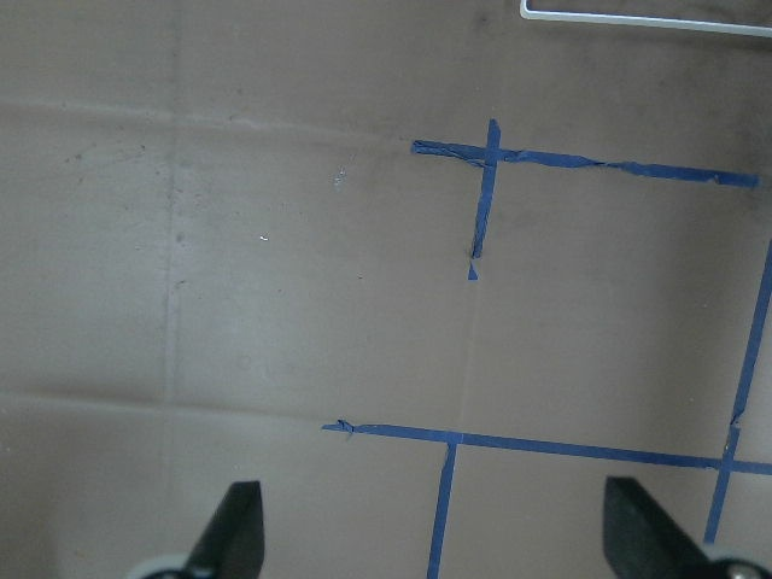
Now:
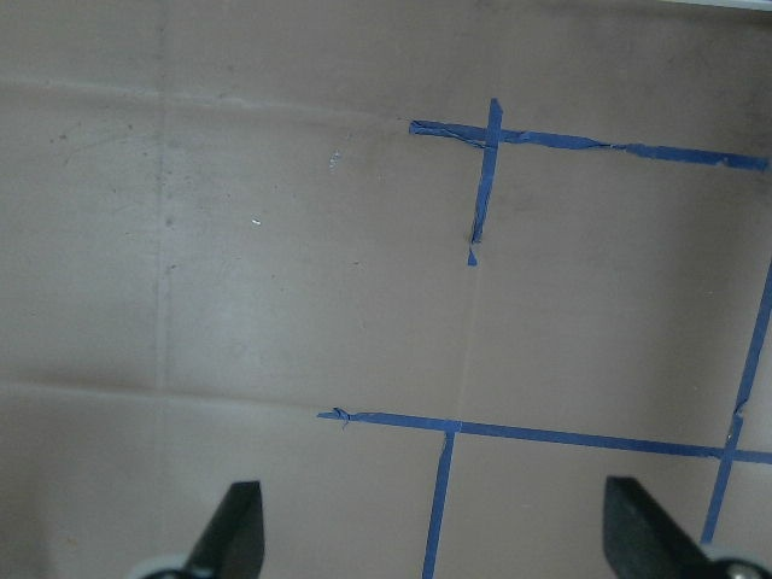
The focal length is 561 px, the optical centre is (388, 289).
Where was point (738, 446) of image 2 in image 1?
[736, 457]
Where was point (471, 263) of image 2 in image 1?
[471, 278]
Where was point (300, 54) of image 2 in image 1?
[307, 78]
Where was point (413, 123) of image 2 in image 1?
[415, 143]
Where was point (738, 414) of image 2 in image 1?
[735, 425]
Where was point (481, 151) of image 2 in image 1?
[481, 169]
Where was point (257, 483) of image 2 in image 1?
on the gripper
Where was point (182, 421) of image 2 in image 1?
[190, 433]
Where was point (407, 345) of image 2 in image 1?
[409, 358]
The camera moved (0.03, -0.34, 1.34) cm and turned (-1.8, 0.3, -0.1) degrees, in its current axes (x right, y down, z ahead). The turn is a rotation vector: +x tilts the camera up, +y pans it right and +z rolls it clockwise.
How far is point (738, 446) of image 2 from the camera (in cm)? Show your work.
Same point in image 1: (736, 457)
Lens distortion: small
Corrected for the turn = (736, 457) rotated by (1.8, -0.3, 0.1) degrees = (729, 438)
Disparity in x = 729 - 738 = -9 px, too small to triangulate
Depth by eye ≈ 47.7 cm
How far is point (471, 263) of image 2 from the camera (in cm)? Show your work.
Same point in image 1: (471, 278)
Lens distortion: small
Corrected for the turn = (471, 278) rotated by (1.8, -0.3, 0.1) degrees = (468, 261)
Disparity in x = 468 - 471 = -3 px, too small to triangulate
Depth by eye ≈ 44.8 cm
